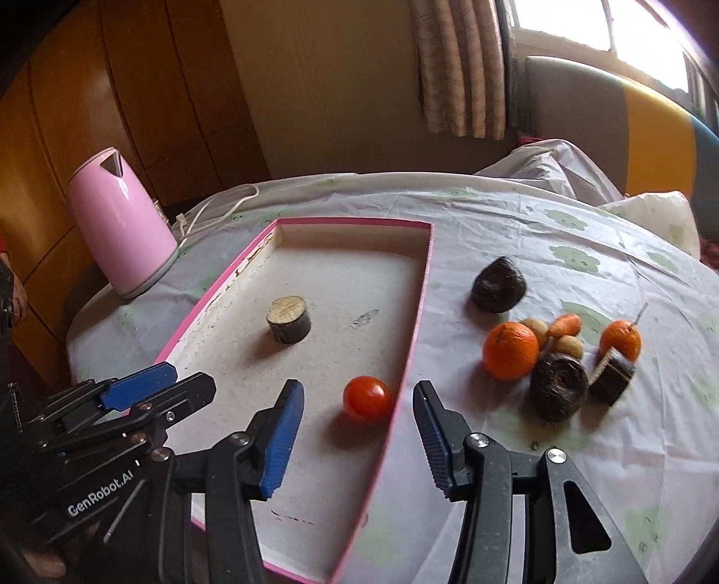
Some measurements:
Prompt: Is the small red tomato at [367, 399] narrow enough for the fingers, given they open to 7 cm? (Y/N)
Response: Y.

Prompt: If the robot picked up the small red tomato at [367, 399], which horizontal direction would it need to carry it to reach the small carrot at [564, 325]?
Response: right

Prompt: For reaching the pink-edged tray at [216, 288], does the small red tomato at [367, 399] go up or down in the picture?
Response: up

